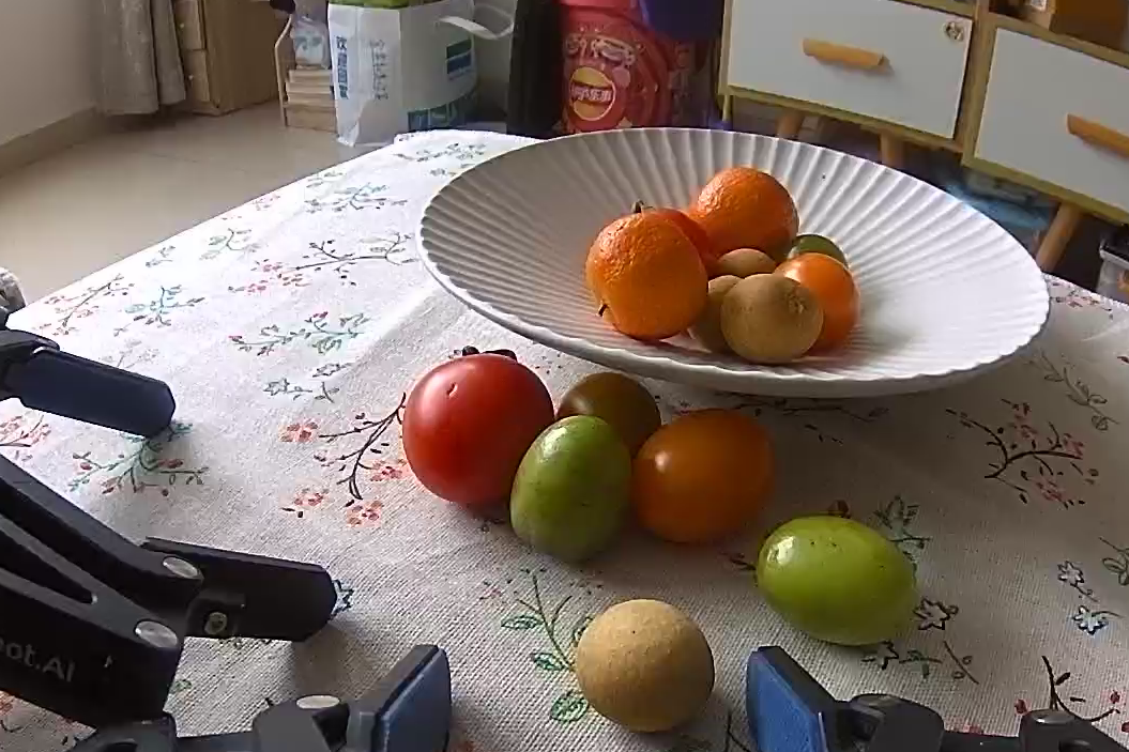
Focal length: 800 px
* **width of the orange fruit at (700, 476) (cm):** 3.3
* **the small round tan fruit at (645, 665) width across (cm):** 2.6
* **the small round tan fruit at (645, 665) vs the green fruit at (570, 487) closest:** small round tan fruit
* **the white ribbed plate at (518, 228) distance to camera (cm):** 26.6
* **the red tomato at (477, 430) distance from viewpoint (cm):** 18.3
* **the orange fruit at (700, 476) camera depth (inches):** 7.0
